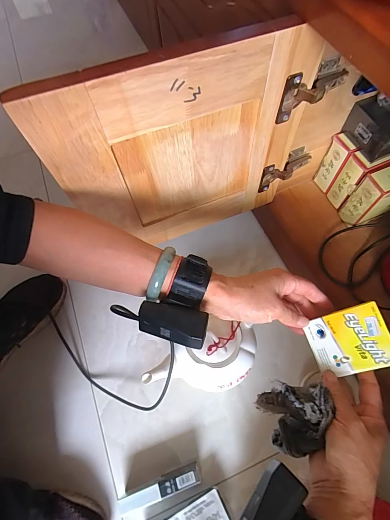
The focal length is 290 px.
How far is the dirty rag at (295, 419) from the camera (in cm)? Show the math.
Edges: (256, 406), (334, 406)
Actual span ≈ 8.4 cm
Apparent span = 334 − 256 = 78 px
Distance = focal length × actual span ÷ apparent span = 290 × 8.4 ÷ 78 = 31.2 cm
